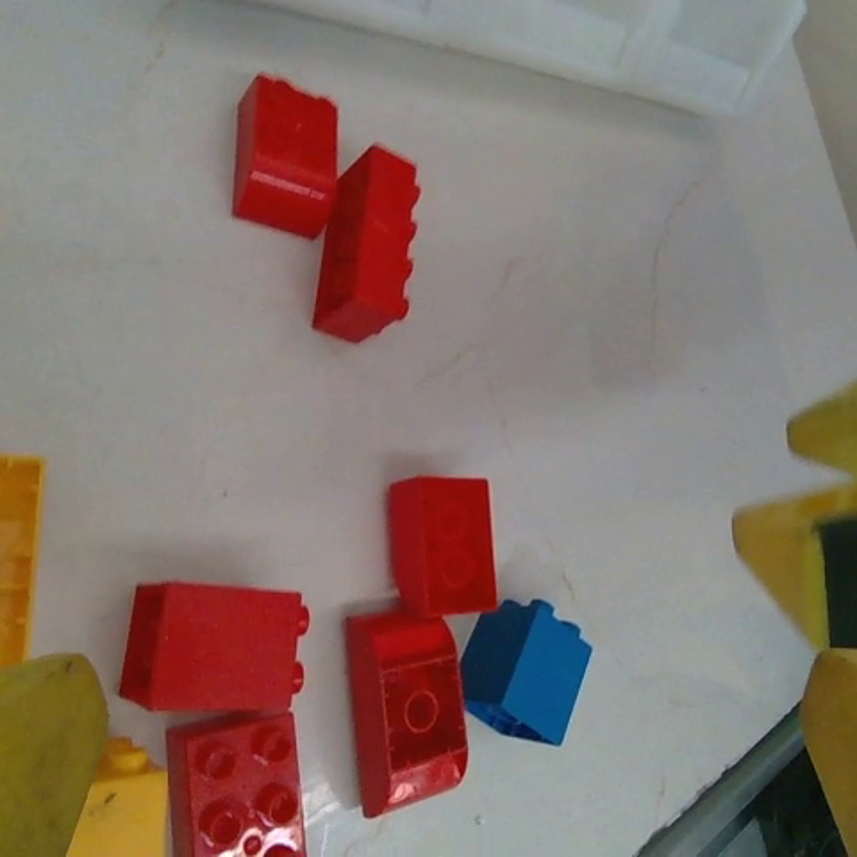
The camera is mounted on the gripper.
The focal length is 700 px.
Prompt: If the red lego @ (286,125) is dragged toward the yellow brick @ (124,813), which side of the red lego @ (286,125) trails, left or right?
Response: right

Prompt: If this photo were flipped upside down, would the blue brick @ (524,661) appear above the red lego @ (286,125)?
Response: yes

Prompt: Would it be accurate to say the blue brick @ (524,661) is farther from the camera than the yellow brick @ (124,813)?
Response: yes

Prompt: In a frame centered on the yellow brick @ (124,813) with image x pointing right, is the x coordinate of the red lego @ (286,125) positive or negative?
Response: positive

